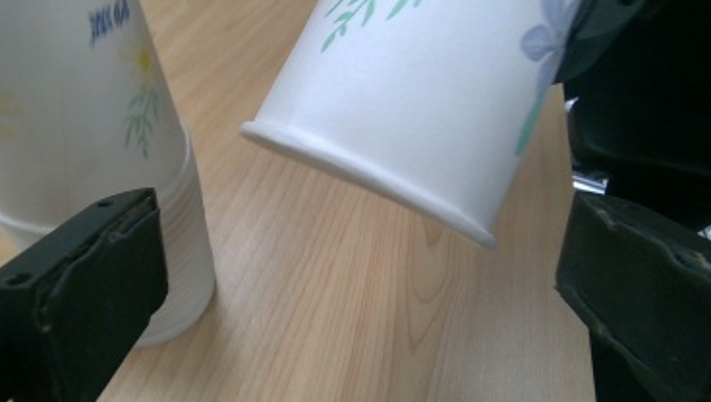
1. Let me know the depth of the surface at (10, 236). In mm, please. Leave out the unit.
132
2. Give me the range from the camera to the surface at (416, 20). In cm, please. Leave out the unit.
8.3
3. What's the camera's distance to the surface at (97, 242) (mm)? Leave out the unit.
69
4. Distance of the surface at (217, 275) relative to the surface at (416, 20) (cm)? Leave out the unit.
19.2
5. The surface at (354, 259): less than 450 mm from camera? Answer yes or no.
Yes.
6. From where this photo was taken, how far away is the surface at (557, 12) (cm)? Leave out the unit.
8.9
